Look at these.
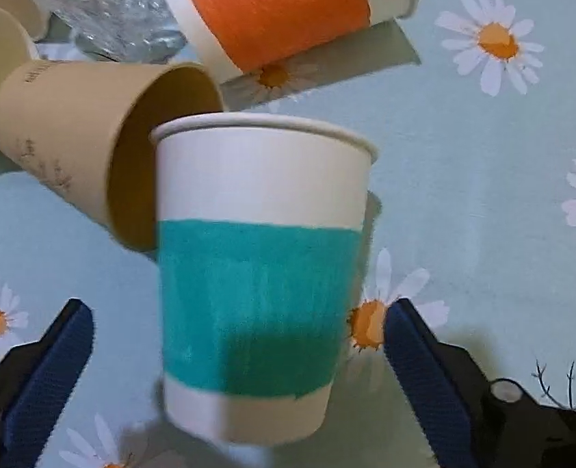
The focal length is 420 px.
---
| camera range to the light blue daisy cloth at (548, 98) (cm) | 17.1 |
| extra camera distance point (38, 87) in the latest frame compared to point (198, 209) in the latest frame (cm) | 2.3 |
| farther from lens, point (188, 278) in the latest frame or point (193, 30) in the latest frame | point (193, 30) in the latest frame |
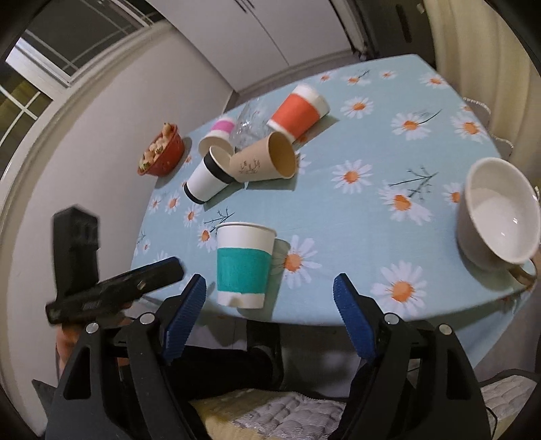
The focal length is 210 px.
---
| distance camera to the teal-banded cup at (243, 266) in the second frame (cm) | 21.5 |
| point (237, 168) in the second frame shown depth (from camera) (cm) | 30.4 |
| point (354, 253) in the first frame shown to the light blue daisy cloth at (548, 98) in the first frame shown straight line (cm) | 13.9 |
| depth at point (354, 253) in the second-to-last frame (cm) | 12.4 |
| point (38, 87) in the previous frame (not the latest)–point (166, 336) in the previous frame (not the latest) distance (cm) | 10.5 |
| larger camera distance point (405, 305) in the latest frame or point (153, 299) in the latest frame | point (153, 299) in the latest frame |
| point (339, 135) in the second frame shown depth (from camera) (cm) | 28.6 |
